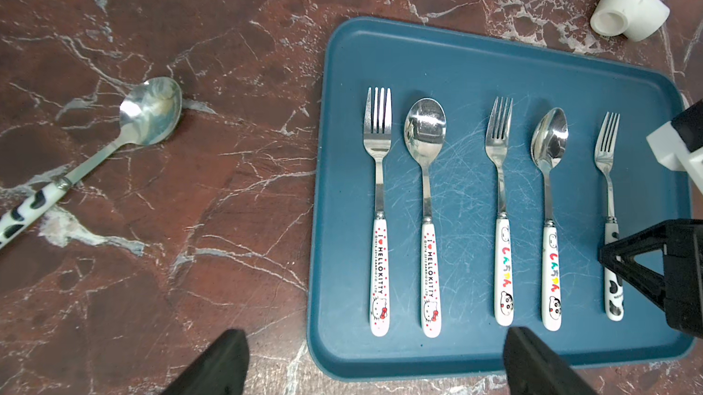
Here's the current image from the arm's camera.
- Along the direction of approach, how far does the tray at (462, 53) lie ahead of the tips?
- 24.1 cm
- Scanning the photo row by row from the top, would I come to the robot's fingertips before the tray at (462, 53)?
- no
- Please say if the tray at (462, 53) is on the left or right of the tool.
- right
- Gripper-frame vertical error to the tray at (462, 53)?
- up: 4.1 cm
